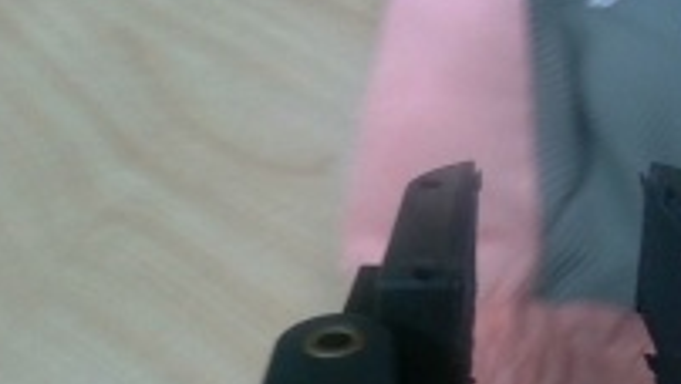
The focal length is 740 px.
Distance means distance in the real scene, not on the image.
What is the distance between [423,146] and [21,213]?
13.5 centimetres

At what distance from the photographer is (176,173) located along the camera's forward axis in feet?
0.719

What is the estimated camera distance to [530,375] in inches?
4.65

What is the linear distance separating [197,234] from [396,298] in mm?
138

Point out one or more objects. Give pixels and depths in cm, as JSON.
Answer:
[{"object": "pink glove", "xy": [450, 109], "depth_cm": 14.2}, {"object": "grey glove", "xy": [675, 8], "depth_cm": 16.6}]

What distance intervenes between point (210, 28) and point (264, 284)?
0.313 feet

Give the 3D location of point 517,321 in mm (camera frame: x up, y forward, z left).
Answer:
(-23, 124, -31)

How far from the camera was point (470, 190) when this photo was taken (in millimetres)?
96

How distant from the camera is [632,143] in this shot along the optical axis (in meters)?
0.141

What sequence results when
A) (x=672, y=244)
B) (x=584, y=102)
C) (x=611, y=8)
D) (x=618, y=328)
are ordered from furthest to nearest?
(x=611, y=8) → (x=584, y=102) → (x=618, y=328) → (x=672, y=244)

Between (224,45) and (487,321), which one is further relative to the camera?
(224,45)

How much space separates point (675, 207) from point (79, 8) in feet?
0.763

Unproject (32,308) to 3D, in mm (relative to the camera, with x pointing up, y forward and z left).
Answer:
(-30, 210, 78)

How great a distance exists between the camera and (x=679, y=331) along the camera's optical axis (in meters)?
0.081

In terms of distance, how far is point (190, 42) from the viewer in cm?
24.5

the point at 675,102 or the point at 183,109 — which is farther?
the point at 183,109

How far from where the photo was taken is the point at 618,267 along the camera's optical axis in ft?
0.387

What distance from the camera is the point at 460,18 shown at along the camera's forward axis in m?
0.146
